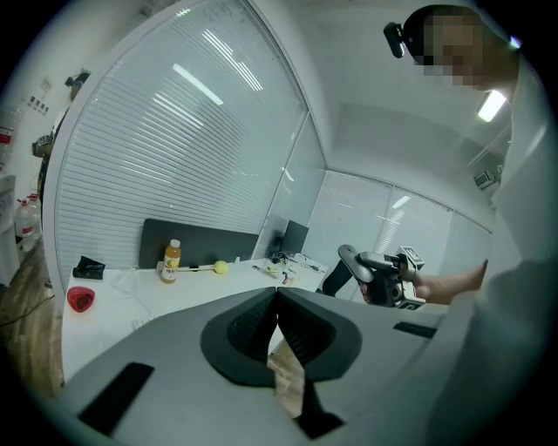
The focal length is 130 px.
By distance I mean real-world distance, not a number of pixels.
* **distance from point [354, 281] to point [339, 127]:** 2.8 metres
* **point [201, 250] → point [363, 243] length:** 2.1 metres
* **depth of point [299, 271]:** 1.3 metres
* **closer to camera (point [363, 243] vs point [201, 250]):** point [201, 250]
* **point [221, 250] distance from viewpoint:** 0.8 metres
